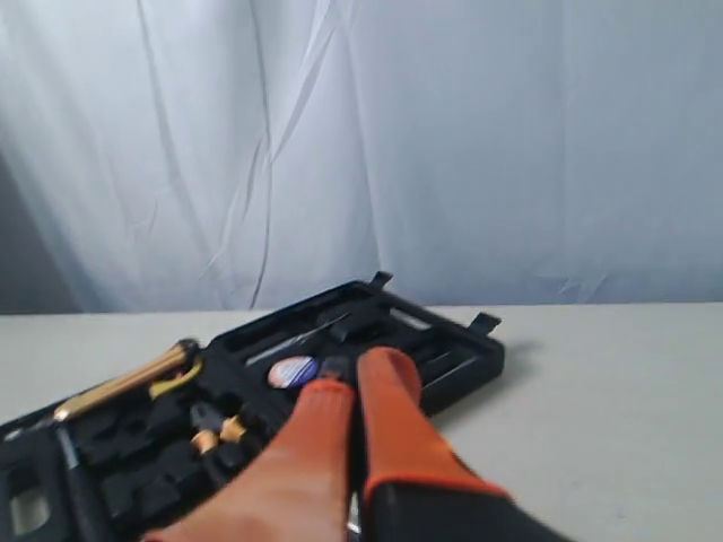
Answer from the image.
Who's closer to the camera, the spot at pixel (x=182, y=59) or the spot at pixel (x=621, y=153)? the spot at pixel (x=621, y=153)
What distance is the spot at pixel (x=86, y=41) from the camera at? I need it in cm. approximately 80.3 centimeters
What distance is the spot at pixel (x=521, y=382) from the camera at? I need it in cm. approximately 54.8 centimeters
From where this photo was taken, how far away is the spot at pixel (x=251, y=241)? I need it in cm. approximately 84.8 centimeters
